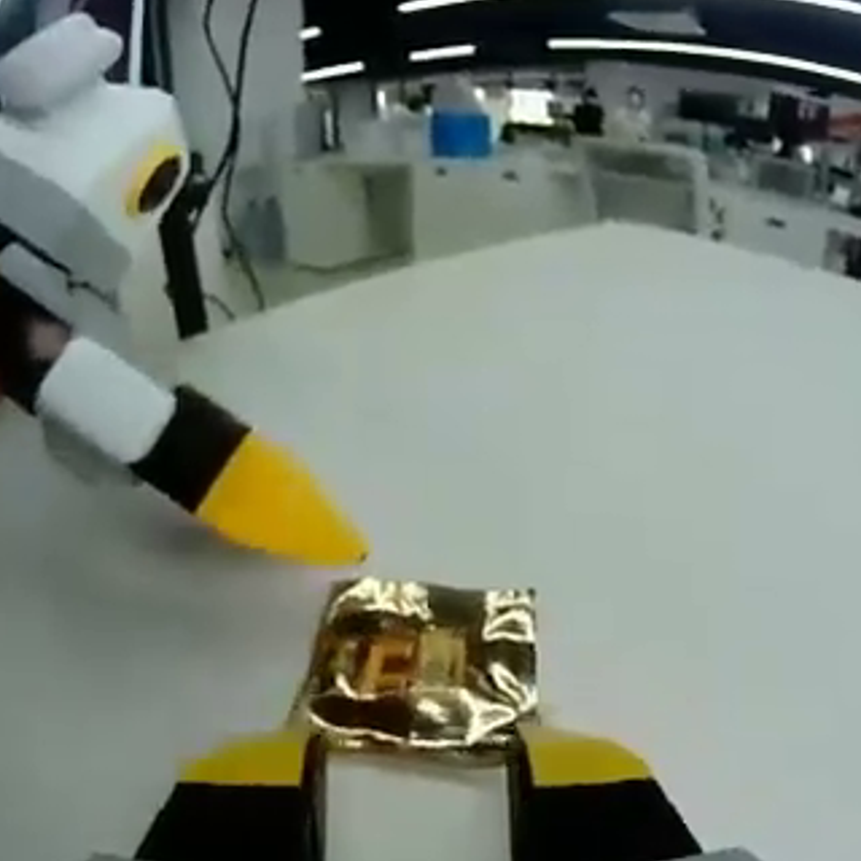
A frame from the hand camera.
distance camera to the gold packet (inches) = 5.5
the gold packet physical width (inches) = 2.3
